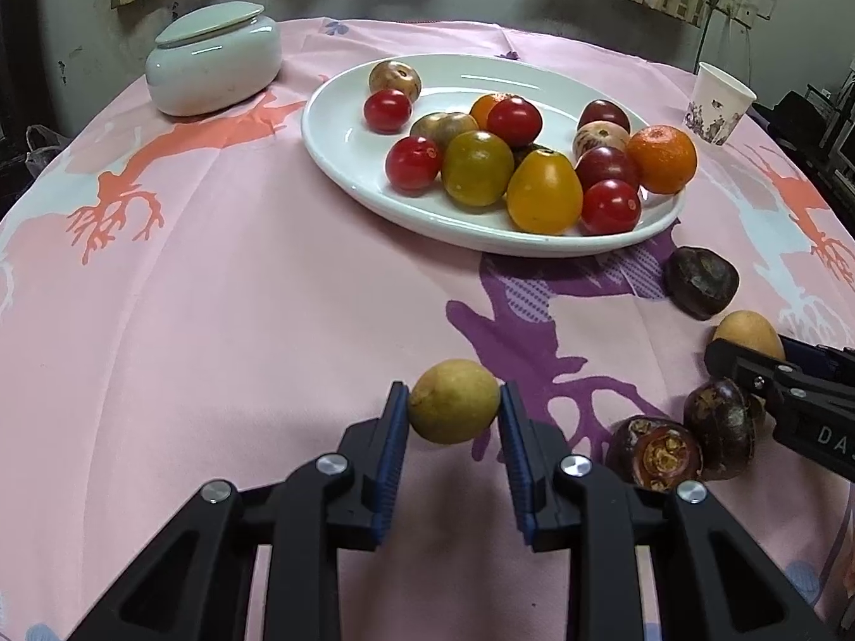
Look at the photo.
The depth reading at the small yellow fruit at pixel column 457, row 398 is 0.11m.
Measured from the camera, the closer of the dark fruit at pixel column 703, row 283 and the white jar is the dark fruit.
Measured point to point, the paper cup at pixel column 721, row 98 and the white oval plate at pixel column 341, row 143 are 0.36m apart.
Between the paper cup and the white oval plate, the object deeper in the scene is the paper cup.
